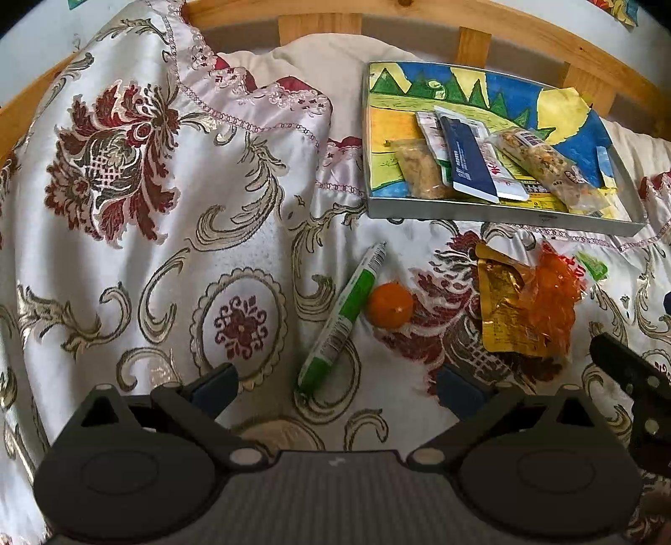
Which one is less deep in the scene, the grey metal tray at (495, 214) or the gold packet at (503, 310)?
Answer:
The gold packet
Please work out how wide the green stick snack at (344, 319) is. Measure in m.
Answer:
0.019 m
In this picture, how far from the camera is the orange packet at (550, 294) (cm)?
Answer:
22.1 cm
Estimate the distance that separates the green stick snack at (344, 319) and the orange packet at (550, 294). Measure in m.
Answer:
0.177 m
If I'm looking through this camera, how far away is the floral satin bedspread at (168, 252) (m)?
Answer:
0.223 m
